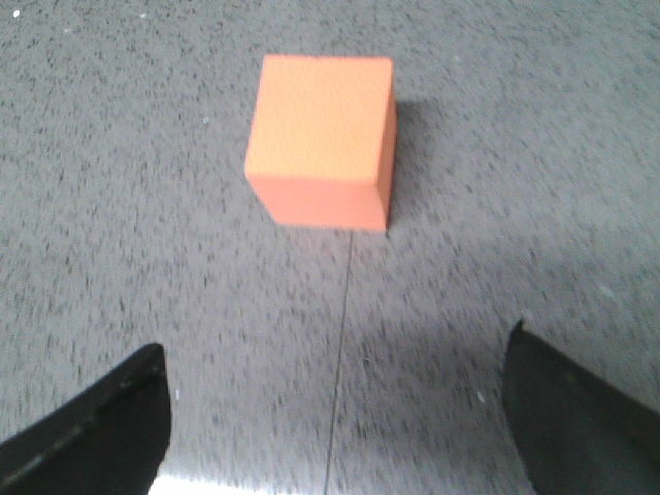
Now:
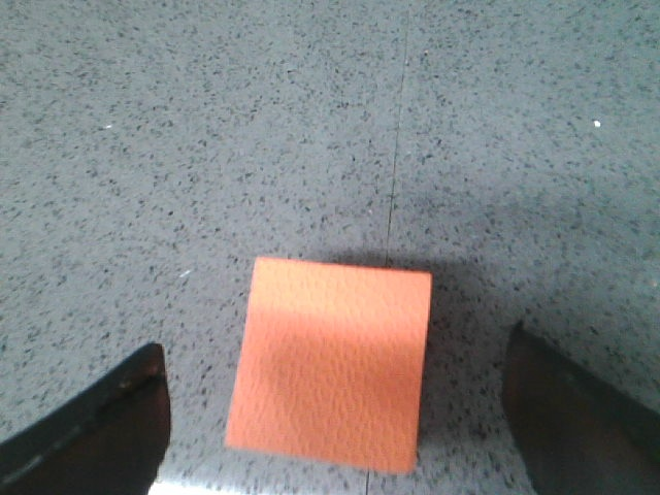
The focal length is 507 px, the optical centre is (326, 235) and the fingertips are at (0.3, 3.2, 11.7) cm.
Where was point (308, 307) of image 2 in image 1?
[303, 85]
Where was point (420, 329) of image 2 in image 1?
[383, 95]
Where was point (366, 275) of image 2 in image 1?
[346, 63]
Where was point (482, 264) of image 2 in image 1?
[440, 102]
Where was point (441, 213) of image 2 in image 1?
[410, 67]
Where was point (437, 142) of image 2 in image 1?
[407, 17]
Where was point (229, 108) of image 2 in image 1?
out of view
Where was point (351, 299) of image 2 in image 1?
[334, 79]
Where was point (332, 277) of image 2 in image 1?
[320, 65]
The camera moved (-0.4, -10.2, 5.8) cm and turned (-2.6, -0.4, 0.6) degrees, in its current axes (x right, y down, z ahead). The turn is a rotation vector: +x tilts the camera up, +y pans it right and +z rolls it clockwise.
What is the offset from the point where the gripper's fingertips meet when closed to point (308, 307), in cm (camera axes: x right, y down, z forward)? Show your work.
Same point in image 1: (303, 85)
Lens distortion: small
With the camera's turn undone = (303, 85) rotated by (2.6, 0.4, -0.6) degrees = (305, 60)
Shift in y = 60 - 307 = -247 px
Pixels from centre = 60 - 235 = -175 px
Depth = (focal length * move down - pixels from centre * move ahead) / shift = (507 * (-10.2) - (-175) * 5.8) / (-247) = (-5171.4 - (-1015)) / (-247) = -4156.4 / (-247) = 16.8 cm
Right of the camera = (x - centre x) * depth / focal length = (308 - 326) * 16.8 / 507 = -0.6 cm
Down from the camera = (y - centre y) * depth / focal length = (307 - 235) * 16.8 / 507 = 2.4 cm
Offset = (right, down, depth) - fingertips = (-0.6, 2.4, 16.8) - (0.3, 3.2, 11.7) = (-0.9, -0.8, 5.1) cm
Between the fingers? no
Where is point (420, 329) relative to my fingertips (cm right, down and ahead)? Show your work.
Same point in image 1: (383, 95)
Lens distortion: small
With the camera's turn undone = (383, 95) rotated by (2.6, 0.4, -0.6) degrees = (386, 69)
Shift in y = 69 - 329 = -260 px
Pixels from centre = 69 - 235 = -166 px
Depth = (focal length * move down - pixels from centre * move ahead) / shift = (507 * (-10.2) - (-166) * 5.8) / (-260) = (-5171.4 - (-962.8)) / (-260) = -4208.6 / (-260) = 16.2 cm
Right of the camera = (x - centre x) * depth / focal length = (420 - 326) * 16.2 / 507 = 3.0 cm
Down from the camera = (y - centre y) * depth / focal length = (329 - 235) * 16.2 / 507 = 3.0 cm
Offset = (right, down, depth) - fingertips = (3.0, 3.0, 16.2) - (0.3, 3.2, 11.7) = (2.7, -0.2, 4.5) cm
Between the fingers? no
